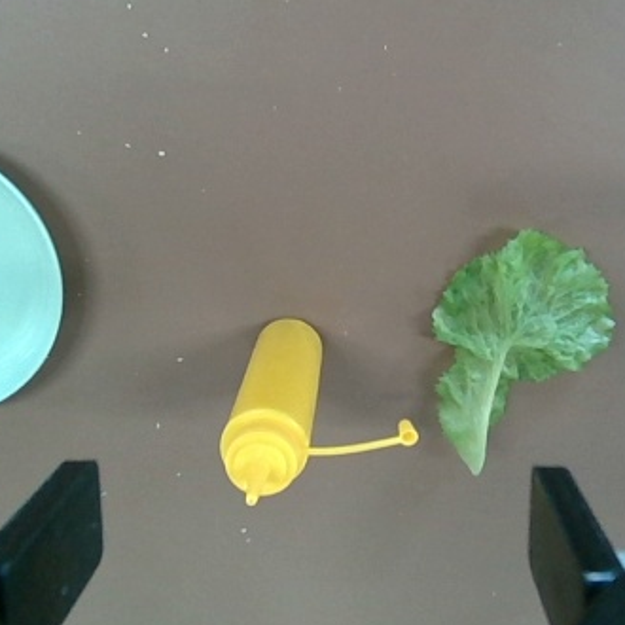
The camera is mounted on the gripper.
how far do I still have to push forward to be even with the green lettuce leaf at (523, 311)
33.3 centimeters.

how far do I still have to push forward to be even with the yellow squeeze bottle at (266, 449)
20.4 centimeters.

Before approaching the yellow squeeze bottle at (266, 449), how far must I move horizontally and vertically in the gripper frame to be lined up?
4.1 centimeters left, then 8.5 centimeters down.

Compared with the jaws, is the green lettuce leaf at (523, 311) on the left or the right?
Right.

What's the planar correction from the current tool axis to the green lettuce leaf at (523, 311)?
11.9 centimeters right, then 4.5 centimeters down.

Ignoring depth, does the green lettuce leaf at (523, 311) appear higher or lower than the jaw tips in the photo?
Higher.

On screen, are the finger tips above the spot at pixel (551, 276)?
No.

